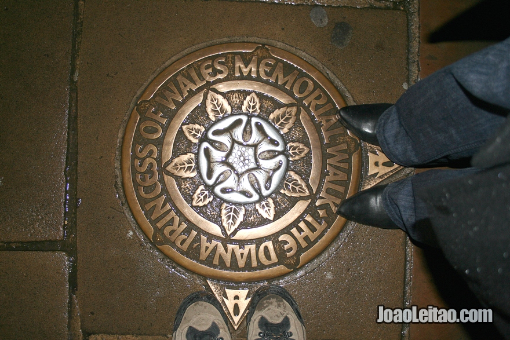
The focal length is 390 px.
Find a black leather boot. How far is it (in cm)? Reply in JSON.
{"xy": [367, 208], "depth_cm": 71.4}
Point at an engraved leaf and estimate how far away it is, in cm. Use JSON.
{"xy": [231, 216], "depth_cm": 74.3}
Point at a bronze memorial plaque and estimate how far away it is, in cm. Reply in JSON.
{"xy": [239, 163], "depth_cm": 74.7}
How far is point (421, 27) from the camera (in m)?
0.79
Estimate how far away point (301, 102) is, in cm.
76.4
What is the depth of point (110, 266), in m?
0.74
